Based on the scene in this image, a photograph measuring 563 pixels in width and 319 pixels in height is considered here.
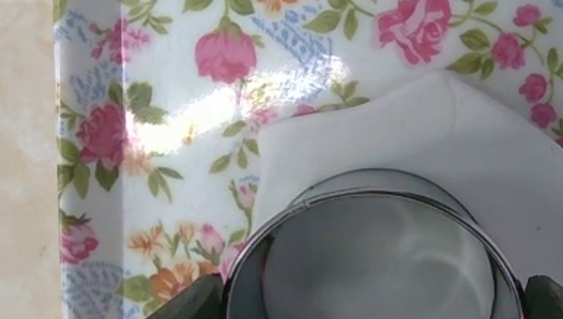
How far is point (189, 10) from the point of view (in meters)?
0.175

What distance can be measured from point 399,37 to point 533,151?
0.046 m

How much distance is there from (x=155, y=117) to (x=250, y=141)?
0.026m

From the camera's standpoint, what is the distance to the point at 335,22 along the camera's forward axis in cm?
16.8

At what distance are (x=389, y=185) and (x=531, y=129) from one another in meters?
0.040

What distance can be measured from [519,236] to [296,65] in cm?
7.5

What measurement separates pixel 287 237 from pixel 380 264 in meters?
0.025

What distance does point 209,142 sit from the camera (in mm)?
179

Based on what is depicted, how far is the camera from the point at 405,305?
0.162 m

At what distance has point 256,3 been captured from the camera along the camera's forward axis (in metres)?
0.171

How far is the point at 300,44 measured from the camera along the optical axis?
17.0 cm

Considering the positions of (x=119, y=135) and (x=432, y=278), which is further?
(x=119, y=135)

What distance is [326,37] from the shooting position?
0.169 metres

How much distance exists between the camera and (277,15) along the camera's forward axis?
0.170 metres

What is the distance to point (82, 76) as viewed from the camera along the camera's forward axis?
0.182m

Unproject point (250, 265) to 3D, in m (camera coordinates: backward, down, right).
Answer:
(-0.158, 0.026, -0.007)

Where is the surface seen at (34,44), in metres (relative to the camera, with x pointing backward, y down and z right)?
(-0.184, -0.030, -0.064)

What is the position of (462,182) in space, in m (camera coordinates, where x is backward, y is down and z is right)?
(-0.161, 0.006, 0.047)

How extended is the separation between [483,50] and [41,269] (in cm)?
13.9

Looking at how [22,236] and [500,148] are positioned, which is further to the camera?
[22,236]

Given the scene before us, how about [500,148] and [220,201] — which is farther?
[220,201]
